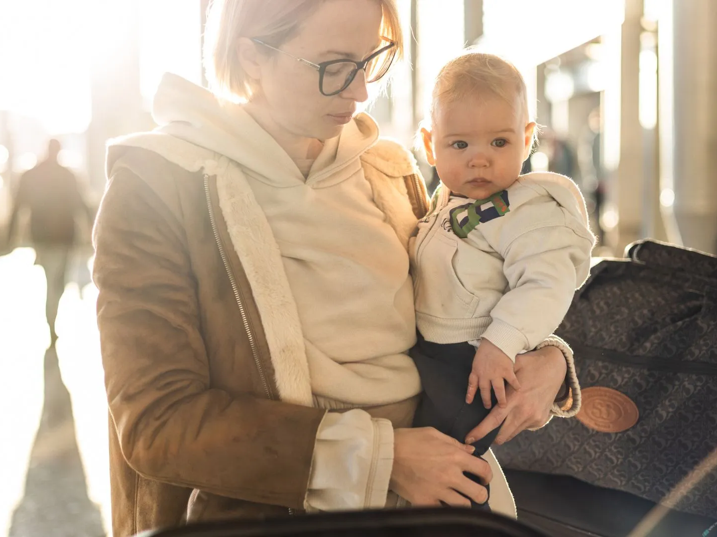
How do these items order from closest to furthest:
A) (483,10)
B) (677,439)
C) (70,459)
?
1. (677,439)
2. (70,459)
3. (483,10)

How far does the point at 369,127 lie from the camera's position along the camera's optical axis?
1.47 m

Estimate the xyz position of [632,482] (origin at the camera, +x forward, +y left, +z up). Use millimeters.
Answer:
(2064, -650, -509)

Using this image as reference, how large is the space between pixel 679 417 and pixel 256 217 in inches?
50.5

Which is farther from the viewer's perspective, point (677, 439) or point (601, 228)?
point (601, 228)

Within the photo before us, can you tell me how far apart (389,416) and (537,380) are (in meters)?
0.23

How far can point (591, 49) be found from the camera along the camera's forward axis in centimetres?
1729

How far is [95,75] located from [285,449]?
12455 mm

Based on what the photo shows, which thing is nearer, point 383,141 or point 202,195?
point 202,195

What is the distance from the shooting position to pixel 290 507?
3.71ft

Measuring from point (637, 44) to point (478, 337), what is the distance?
5.47 metres

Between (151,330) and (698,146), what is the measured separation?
4.40m

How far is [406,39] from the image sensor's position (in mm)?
1446

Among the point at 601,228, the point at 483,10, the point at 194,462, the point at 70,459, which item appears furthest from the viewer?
the point at 601,228

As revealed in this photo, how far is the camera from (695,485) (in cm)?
198

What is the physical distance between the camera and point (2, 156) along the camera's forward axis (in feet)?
56.3

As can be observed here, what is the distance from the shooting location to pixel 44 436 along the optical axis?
14.1 ft

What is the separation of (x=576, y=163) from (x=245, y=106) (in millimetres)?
12412

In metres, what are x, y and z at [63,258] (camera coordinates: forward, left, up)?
(6.16, 2.10, 0.07)

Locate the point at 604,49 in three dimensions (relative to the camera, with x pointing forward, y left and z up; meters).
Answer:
(7.77, -2.20, 1.96)

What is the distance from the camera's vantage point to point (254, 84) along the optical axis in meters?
1.33

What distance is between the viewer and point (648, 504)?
2.07 m

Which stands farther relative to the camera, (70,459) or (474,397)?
(70,459)
